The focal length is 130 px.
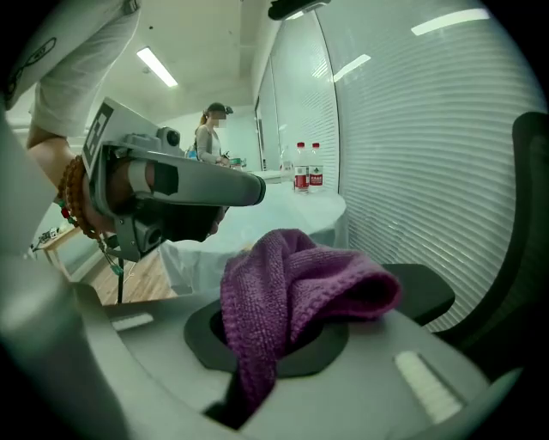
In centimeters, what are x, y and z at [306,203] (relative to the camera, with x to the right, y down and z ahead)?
(12.1, -4.7, 44.9)

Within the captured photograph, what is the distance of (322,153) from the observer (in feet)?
2.421

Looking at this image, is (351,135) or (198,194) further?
(351,135)

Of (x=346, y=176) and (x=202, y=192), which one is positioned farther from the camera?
(x=346, y=176)

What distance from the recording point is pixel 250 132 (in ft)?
11.269

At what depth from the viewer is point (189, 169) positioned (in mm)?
68

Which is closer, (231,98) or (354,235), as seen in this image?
(354,235)

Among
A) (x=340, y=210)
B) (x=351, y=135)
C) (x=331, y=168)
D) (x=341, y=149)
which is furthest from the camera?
(x=331, y=168)

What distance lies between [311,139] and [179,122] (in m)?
4.490

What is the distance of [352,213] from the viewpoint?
23.72 inches

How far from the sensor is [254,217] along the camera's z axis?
0.367 meters

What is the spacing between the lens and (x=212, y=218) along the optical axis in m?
0.125

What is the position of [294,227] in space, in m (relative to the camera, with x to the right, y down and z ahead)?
(0.051, 0.025, 0.297)

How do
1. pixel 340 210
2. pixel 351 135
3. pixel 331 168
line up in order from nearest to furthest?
pixel 340 210
pixel 351 135
pixel 331 168

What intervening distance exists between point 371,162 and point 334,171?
0.766 ft

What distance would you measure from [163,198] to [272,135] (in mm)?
2219

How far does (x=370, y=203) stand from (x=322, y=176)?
0.813 ft

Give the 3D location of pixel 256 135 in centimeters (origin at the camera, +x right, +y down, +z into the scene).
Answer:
(-49.2, -241.7, 347.9)

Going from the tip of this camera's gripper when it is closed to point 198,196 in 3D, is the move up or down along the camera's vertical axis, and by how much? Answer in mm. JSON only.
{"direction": "up", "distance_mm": 66}

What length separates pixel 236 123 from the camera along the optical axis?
328.7cm

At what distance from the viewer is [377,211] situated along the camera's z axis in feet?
1.474

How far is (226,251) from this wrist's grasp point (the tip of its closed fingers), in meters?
0.145

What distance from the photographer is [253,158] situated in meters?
3.742

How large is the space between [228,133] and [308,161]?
153.29 inches

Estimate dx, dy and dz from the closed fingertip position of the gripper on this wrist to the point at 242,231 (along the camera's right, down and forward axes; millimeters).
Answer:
(-63, -18, 188)

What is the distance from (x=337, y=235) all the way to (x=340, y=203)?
6.61 inches

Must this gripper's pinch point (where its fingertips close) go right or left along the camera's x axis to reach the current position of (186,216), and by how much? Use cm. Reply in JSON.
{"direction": "left", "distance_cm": 8.1}
